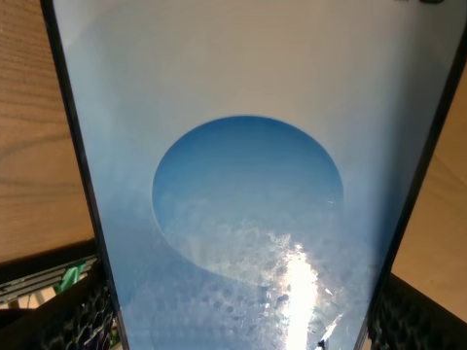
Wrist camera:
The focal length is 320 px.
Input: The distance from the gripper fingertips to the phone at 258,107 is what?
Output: 5.6 cm
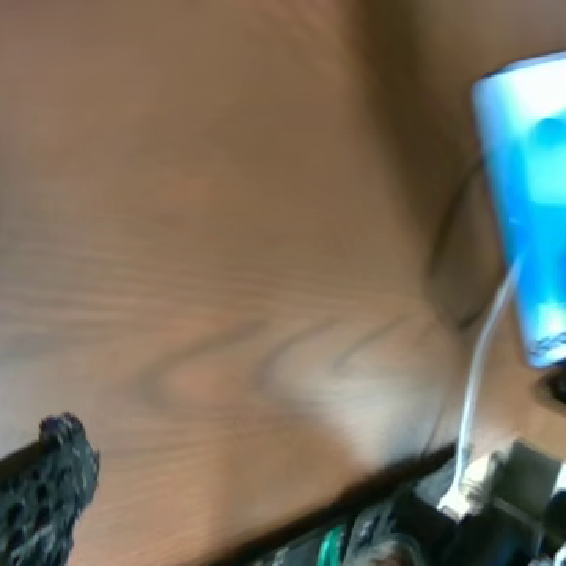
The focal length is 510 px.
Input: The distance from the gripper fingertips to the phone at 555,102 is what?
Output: 24.4 cm
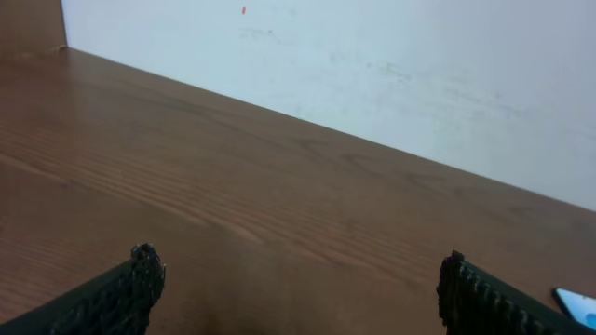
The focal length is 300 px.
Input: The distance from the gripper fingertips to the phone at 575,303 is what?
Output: 44.4 cm
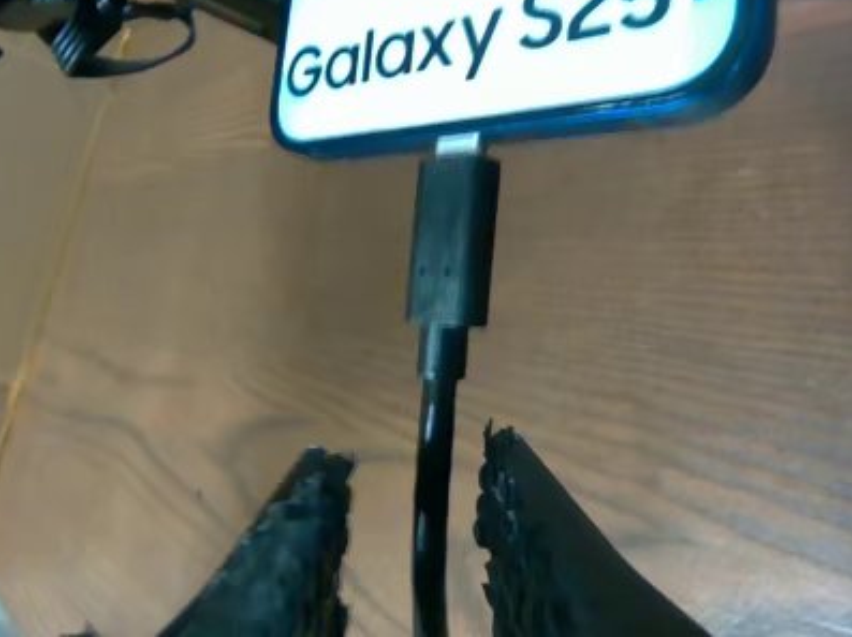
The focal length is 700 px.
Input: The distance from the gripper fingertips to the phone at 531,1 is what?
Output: 6.8 cm
